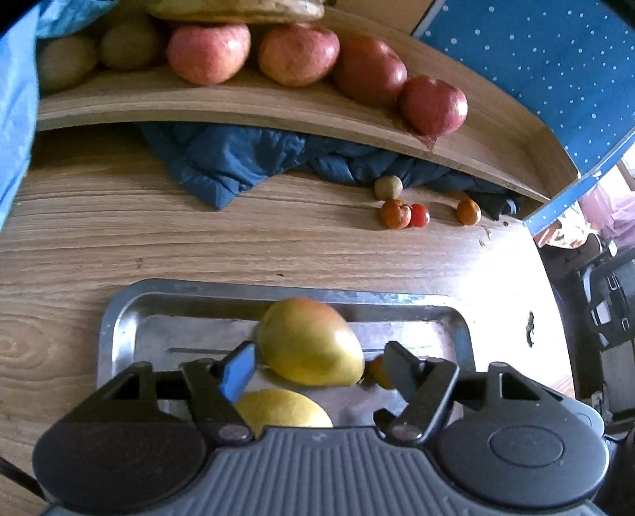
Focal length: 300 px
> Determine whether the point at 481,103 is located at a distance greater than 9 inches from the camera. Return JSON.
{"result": true}
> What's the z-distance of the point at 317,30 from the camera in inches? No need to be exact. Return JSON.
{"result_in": 7}
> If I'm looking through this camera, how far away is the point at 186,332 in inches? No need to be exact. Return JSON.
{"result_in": 7}
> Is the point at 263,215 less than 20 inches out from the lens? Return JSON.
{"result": true}
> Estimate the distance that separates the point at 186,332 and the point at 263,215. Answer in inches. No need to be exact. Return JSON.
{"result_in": 4}
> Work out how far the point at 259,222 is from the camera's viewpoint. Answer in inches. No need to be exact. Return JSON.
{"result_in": 9}
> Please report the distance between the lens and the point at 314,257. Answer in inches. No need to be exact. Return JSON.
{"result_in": 9}
